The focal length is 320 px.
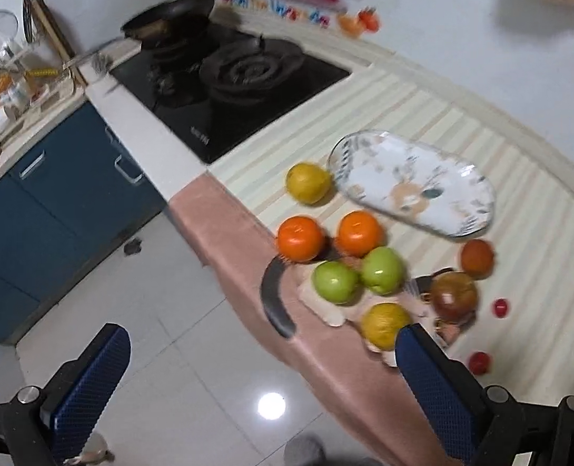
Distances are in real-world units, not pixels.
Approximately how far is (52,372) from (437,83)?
72.20 inches

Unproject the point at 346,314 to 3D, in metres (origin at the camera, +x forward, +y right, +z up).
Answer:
(0.404, 0.077, -0.105)

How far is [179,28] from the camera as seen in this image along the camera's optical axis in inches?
29.31

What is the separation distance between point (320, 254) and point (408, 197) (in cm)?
16.7

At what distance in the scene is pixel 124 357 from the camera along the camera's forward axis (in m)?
0.10

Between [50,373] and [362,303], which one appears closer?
[362,303]

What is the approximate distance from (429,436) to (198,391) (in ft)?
3.25

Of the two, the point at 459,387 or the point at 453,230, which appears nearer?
the point at 459,387

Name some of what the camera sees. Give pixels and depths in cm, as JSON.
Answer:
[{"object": "floor tiles", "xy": [271, 406], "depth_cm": 103.5}]

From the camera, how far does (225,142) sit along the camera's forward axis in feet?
1.95

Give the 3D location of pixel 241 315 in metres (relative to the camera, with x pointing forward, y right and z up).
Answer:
(0.598, -0.085, -0.158)

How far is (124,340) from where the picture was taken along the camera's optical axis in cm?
10.2

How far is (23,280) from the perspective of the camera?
1.09 meters

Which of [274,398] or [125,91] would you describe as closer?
[125,91]

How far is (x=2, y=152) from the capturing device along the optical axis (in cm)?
80.5

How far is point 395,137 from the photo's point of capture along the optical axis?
0.52 meters

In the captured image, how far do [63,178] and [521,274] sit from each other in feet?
4.53

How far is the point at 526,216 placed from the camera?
436 millimetres
